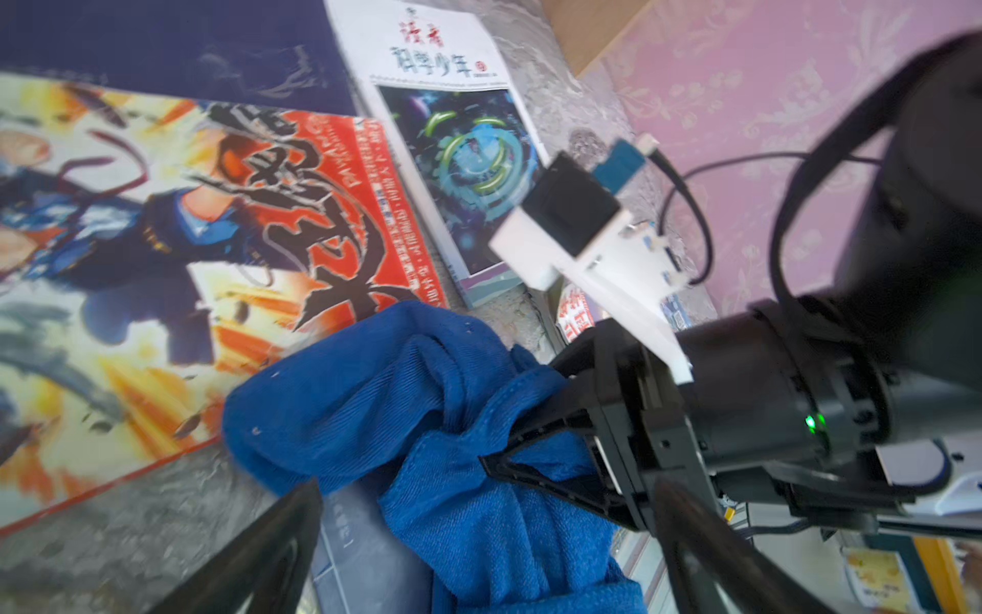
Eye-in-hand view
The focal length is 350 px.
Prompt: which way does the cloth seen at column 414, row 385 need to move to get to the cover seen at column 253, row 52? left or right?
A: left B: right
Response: A

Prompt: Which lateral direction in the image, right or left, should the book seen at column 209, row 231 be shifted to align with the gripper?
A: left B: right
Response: B

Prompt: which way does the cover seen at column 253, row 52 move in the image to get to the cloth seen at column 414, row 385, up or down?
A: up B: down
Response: B

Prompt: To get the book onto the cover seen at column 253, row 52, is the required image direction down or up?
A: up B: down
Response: A

